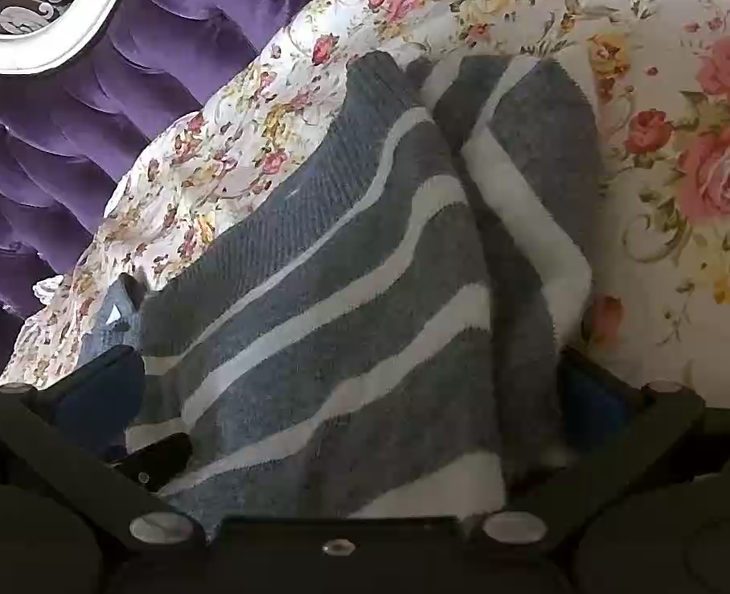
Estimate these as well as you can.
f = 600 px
**Of the sweater near column 335, row 299 and the spot at column 412, row 270, which lies nearer to the camera?**
The spot at column 412, row 270

**Guess how far the spot at column 416, row 457 is from the lens.**
112 mm

**Distance of the spot at column 55, row 255 from the lens?**
704 mm

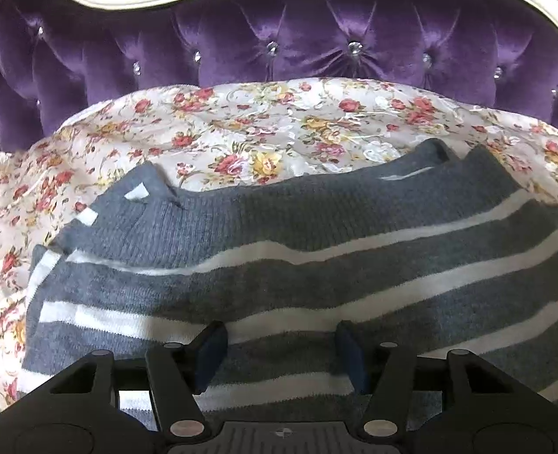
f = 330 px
**Guess how far the purple tufted headboard near column 243, row 47 is from the lens.**
344 mm

**Distance of the floral bedspread near column 269, row 118 from the lens?**
309 mm

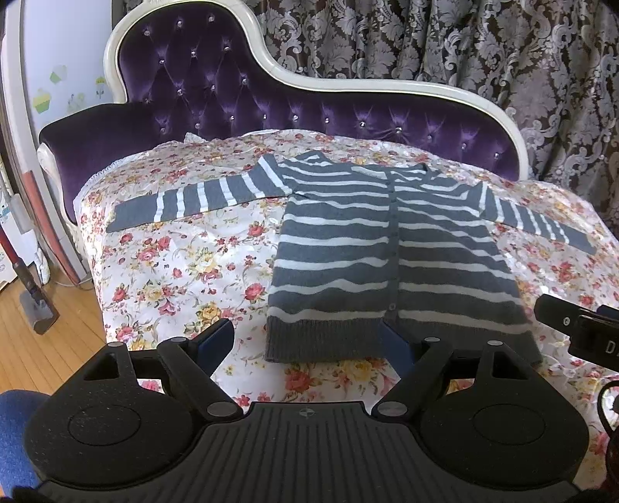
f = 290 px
**Guess how far the floral sheet near column 186, row 263 is from the lens.**
349 mm

**Distance of the spot at column 525, row 111 from the lens?**
531 mm

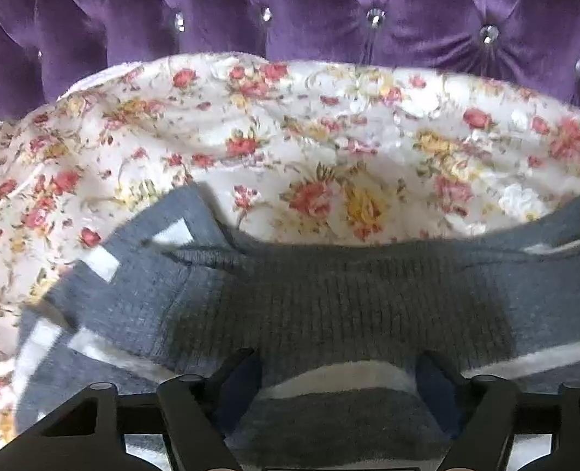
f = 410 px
**Guess how far the spot at column 147, row 102 is from the lens.**
317 mm

**Distance of the purple velvet headboard near column 399, row 28 from the lens?**
290 mm

